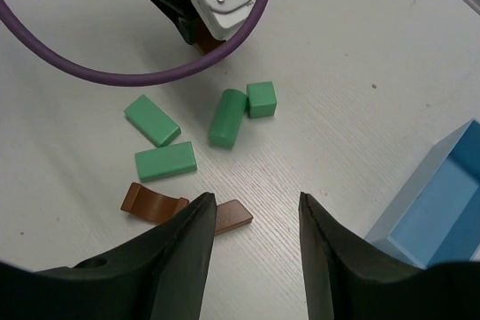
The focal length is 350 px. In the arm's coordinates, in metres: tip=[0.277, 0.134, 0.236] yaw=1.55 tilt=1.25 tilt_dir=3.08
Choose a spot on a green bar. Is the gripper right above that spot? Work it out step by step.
Green bar: at (231, 110)
Going straight down, the gripper lands at: (240, 254)
Gap right in the picture ≈ -0.016 m
Gap up in the picture ≈ 0.150 m
Picture right, in the arm's axes = (cos(yaw), sin(yaw)) = (cos(1.55), sin(1.55)) = (0.021, 1.000)
Picture up, in the arm's axes = (-sin(yaw), cos(yaw)) = (-1.000, 0.021)
Move = gap right * picture right + gap up * picture up = -0.016 * (0.021, 1.000) + 0.150 * (-1.000, 0.021) = (-0.150, -0.013) m
New position = tip + move = (0.277, 0.134) + (-0.150, -0.013) = (0.127, 0.121) m
Distance to move = sqrt((-0.150)^2 + (-0.013)^2) = 0.151 m
Lined up (within 0.02 m)? 0.151 >= 0.02, so no
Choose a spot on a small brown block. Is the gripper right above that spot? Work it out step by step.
Small brown block: at (232, 216)
Going straight down, the gripper lands at: (240, 254)
Gap right in the picture ≈ -0.009 m
Gap up in the picture ≈ 0.034 m
Picture right, in the arm's axes = (cos(yaw), sin(yaw)) = (cos(1.55), sin(1.55)) = (0.021, 1.000)
Picture up, in the arm's axes = (-sin(yaw), cos(yaw)) = (-1.000, 0.021)
Move = gap right * picture right + gap up * picture up = -0.009 * (0.021, 1.000) + 0.034 * (-1.000, 0.021) = (-0.034, -0.008) m
New position = tip + move = (0.277, 0.134) + (-0.034, -0.008) = (0.243, 0.126) m
Distance to move = sqrt((-0.034)^2 + (-0.008)^2) = 0.035 m
Lined up (within 0.02 m)? 0.035 >= 0.02, so no
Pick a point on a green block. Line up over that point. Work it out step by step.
Green block: at (144, 114)
Going straight down, the gripper lands at: (240, 254)
Gap right in the picture ≈ -0.110 m
Gap up in the picture ≈ 0.146 m
Picture right, in the arm's axes = (cos(yaw), sin(yaw)) = (cos(1.55), sin(1.55)) = (0.021, 1.000)
Picture up, in the arm's axes = (-sin(yaw), cos(yaw)) = (-1.000, 0.021)
Move = gap right * picture right + gap up * picture up = -0.110 * (0.021, 1.000) + 0.146 * (-1.000, 0.021) = (-0.148, -0.107) m
New position = tip + move = (0.277, 0.134) + (-0.148, -0.107) = (0.129, 0.027) m
Distance to move = sqrt((-0.148)^2 + (-0.107)^2) = 0.183 m
Lined up to begin with (within 0.02 m)? 0.183 >= 0.02, so no
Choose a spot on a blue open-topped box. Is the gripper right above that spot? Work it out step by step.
Blue open-topped box: at (439, 219)
Going straight down, the gripper lands at: (240, 254)
Gap right in the picture ≈ 0.226 m
Gap up in the picture ≈ 0.042 m
Picture right, in the arm's axes = (cos(yaw), sin(yaw)) = (cos(1.55), sin(1.55)) = (0.021, 1.000)
Picture up, in the arm's axes = (-sin(yaw), cos(yaw)) = (-1.000, 0.021)
Move = gap right * picture right + gap up * picture up = 0.226 * (0.021, 1.000) + 0.042 * (-1.000, 0.021) = (-0.037, 0.227) m
New position = tip + move = (0.277, 0.134) + (-0.037, 0.227) = (0.240, 0.361) m
Distance to move = sqrt((-0.037)^2 + 0.227^2) = 0.230 m
Lined up (within 0.02 m)? 0.230 >= 0.02, so no
